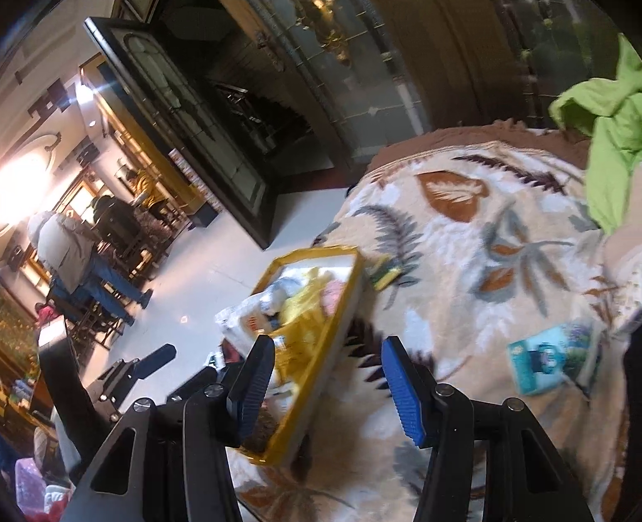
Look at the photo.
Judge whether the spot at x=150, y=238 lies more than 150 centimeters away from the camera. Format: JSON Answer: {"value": true}
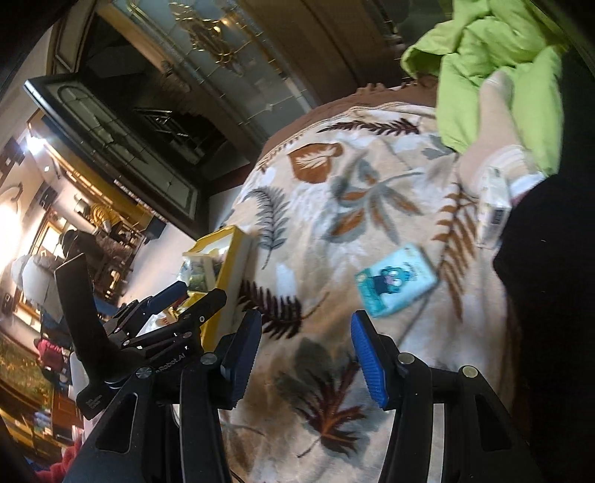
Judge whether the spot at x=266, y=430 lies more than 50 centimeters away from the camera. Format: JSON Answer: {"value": false}
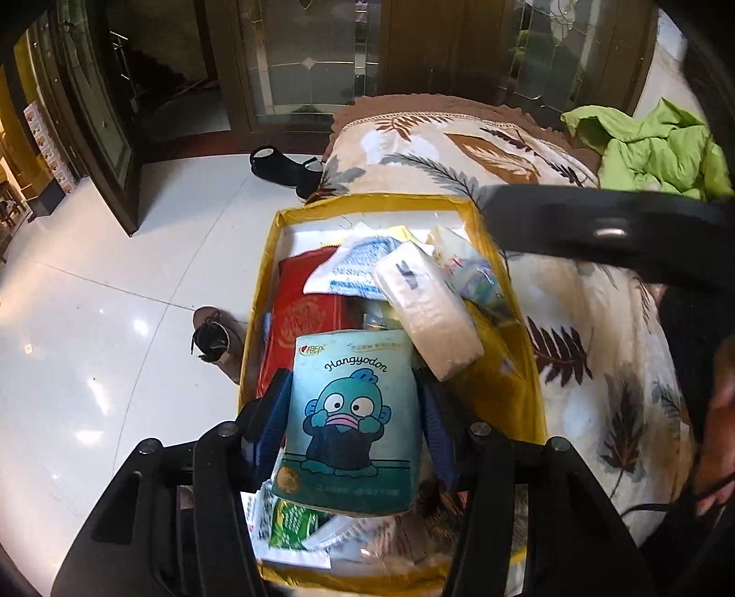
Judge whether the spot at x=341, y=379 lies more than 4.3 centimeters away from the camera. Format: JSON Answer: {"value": true}
